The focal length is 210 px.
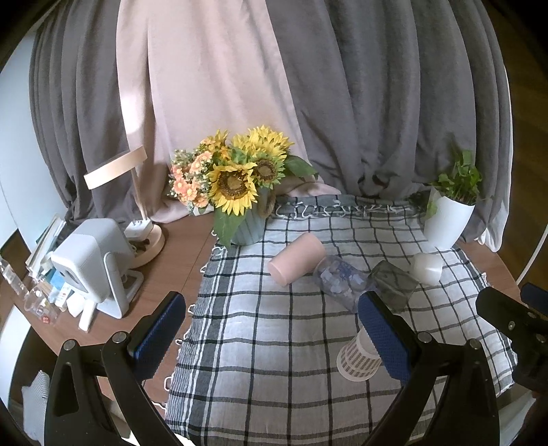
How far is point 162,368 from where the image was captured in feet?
0.90

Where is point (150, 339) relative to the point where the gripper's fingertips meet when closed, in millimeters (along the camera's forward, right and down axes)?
(-63, -49, 9)

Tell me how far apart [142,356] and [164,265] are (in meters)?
0.49

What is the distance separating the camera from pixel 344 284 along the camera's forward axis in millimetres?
330

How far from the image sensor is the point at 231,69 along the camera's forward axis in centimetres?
39.4

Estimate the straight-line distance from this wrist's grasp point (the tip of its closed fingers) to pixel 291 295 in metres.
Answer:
0.28

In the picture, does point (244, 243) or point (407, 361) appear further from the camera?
point (244, 243)

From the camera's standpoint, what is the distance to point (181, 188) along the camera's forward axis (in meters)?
0.34

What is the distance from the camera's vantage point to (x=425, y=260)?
0.35 m

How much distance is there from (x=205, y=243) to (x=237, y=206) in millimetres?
235

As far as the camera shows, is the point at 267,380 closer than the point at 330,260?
Yes

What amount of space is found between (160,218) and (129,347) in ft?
2.27

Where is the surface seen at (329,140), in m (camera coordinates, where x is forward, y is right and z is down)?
(0.507, 0.155, -0.245)

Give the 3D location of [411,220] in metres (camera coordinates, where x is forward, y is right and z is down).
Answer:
(0.548, 0.433, -0.039)

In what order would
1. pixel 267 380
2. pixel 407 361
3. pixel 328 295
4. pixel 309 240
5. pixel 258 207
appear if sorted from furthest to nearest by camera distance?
pixel 258 207 > pixel 309 240 > pixel 328 295 > pixel 267 380 > pixel 407 361

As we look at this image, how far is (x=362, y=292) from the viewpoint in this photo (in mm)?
311

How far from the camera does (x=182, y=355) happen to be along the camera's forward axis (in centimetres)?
29.6

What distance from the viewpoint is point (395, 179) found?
0.51m

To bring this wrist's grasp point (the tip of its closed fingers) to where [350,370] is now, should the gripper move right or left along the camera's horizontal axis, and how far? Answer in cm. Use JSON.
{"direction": "right", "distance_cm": 11.6}

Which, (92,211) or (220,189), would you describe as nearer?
(220,189)

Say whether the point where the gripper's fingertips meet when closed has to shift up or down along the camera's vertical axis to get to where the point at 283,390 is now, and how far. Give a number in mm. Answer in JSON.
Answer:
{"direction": "down", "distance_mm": 199}

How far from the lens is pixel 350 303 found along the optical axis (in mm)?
319

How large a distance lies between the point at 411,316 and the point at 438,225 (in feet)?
0.87

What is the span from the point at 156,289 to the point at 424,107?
848 mm

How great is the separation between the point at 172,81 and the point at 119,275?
0.47 meters

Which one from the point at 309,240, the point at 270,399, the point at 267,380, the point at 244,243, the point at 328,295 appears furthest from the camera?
the point at 244,243

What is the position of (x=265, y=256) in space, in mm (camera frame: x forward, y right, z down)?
(489, -14, 55)
